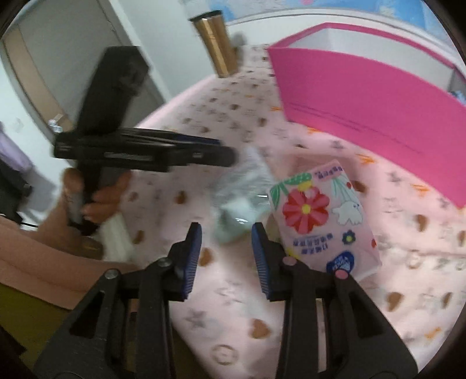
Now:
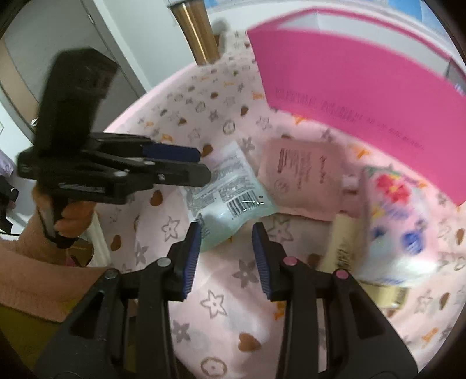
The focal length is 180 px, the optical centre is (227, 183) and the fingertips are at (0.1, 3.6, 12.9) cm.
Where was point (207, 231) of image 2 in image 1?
[225, 226]
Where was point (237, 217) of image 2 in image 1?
[253, 213]
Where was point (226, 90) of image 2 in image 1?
[246, 102]
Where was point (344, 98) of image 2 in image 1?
[352, 112]
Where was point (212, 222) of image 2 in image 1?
[229, 217]
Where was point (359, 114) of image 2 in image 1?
[365, 126]
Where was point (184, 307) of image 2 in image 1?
[200, 296]
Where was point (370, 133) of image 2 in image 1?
[375, 143]
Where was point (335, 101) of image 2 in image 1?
[345, 115]
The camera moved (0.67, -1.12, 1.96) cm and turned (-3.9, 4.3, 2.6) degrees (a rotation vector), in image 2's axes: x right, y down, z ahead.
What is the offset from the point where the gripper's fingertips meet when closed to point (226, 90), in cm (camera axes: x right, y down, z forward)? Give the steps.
In image 1: (246, 102)
Lens distortion: small
Corrected for the turn = (246, 102) rotated by (3.9, -4.3, -2.6) degrees = (229, 87)
Shift in x = 229 - 226 = 3 px, too small to triangulate
Estimated depth ≈ 27.8 cm
Right of the camera ≈ 0.0 cm
Down from the camera ≈ -15.9 cm
From the fingertips = (right, down, depth) - fingertips = (0.0, -15.9, 27.8) - (0.1, 3.6, 12.9) = (-0.1, -19.5, 14.9) cm
Would closing now pinch that exact spot? no
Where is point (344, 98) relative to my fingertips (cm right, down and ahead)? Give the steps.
In image 1: (352, 112)
Lens distortion: too large to triangulate
Estimated depth ≈ 11.7 cm
Right of the camera ≈ 10.0 cm
Down from the camera ≈ -7.2 cm
From the fingertips = (right, down, depth) - fingertips = (10.0, -7.2, 11.7) - (0.1, 3.6, 12.9) = (9.9, -10.8, -1.2) cm
Would closing now pinch that exact spot? no
